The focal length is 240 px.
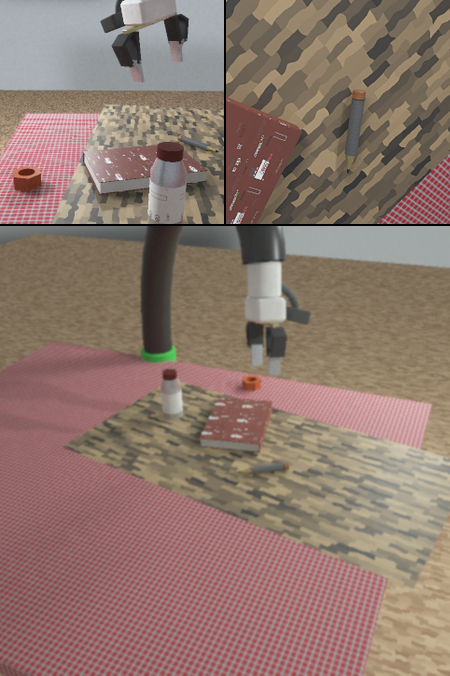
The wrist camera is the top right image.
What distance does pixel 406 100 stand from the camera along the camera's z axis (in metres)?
0.293

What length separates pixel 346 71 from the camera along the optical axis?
252mm

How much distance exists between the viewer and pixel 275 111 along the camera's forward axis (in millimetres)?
230

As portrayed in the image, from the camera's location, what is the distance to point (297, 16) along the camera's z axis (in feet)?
0.715

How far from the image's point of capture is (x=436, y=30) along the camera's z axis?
11.22 inches

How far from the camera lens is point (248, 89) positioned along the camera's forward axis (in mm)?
214

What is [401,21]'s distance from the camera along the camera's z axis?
0.264 metres
